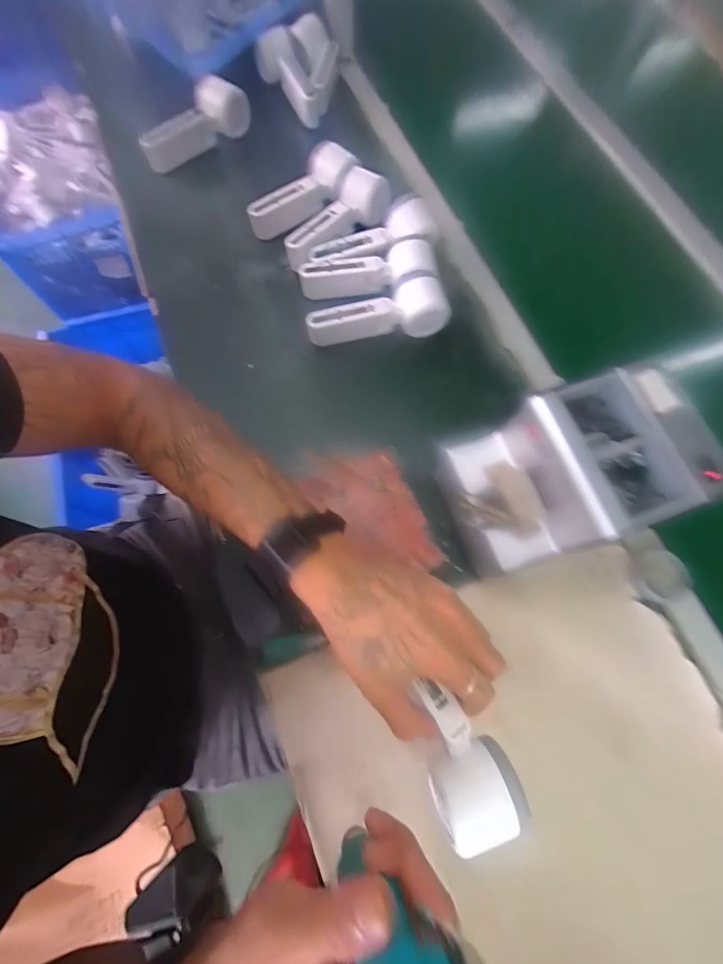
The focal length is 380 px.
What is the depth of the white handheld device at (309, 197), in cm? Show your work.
Edge pixels: (254, 235), (350, 153)
Physical size ≈ 16.3 cm
Size in pixels = sqrt((350 - 254)^2 + (235 - 153)^2) = 126 px
Depth = focal length * physical size / size in pixels = 380 * 16.3 / 126 = 49.2 cm
